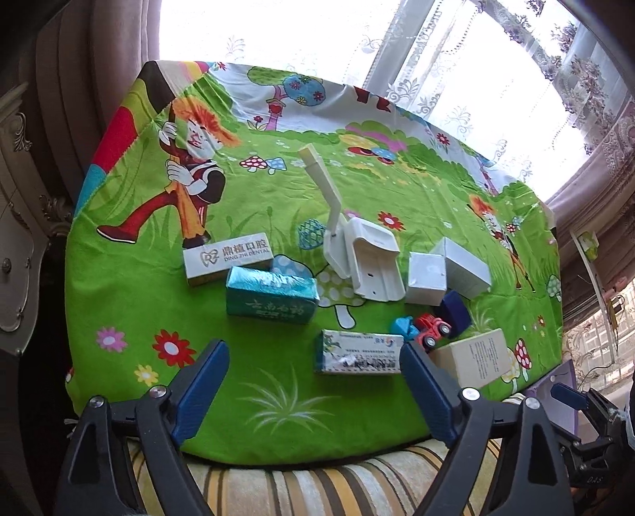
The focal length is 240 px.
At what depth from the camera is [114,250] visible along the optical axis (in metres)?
0.149

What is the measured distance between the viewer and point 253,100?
365 millimetres

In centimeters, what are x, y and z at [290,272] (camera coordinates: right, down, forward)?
(-2.1, -0.2, 22.7)

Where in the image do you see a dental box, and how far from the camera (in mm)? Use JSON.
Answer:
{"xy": [228, 262], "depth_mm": 199}

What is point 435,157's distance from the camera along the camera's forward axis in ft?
1.610

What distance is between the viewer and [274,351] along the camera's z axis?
0.618 ft

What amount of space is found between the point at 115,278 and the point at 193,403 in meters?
0.135

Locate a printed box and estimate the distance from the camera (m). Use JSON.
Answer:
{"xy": [359, 353], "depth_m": 0.181}

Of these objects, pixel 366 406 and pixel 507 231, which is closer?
pixel 366 406

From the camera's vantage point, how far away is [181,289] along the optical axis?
0.186 m

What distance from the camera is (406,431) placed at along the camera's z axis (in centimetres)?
17.9

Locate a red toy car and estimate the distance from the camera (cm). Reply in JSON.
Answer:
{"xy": [432, 329], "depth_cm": 20.6}

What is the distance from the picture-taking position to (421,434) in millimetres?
182

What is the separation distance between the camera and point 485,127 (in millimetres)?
520

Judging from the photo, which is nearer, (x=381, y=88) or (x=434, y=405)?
(x=434, y=405)

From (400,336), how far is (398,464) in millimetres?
114

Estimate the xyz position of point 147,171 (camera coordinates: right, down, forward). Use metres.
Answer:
(-0.168, -0.104, 0.191)

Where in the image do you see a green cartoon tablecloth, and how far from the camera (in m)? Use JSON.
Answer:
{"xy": [119, 286], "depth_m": 0.142}

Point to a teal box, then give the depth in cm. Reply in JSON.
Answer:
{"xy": [272, 296], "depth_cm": 17.5}

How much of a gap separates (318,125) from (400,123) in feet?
0.740

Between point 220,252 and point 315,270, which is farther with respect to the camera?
point 315,270

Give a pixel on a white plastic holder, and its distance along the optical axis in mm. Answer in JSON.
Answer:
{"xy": [374, 262], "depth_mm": 252}

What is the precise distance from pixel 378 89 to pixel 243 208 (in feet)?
1.801
